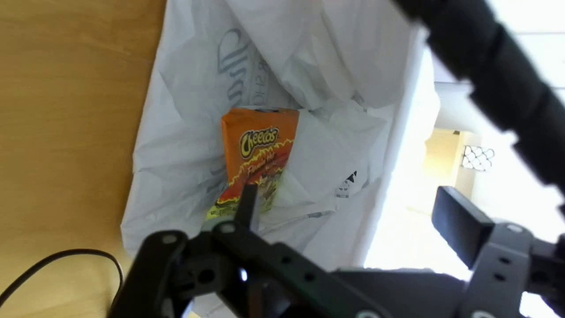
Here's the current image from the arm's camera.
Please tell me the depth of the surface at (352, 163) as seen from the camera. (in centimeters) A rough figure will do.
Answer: 42 centimeters
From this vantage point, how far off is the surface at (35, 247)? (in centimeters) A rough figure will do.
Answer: 23 centimeters
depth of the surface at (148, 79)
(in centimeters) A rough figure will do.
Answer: 27 centimeters
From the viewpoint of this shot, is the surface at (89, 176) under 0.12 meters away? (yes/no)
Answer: no
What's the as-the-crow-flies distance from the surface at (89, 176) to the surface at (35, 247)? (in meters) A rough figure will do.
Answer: 0.06 meters
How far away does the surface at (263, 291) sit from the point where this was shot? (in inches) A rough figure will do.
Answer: 4 inches
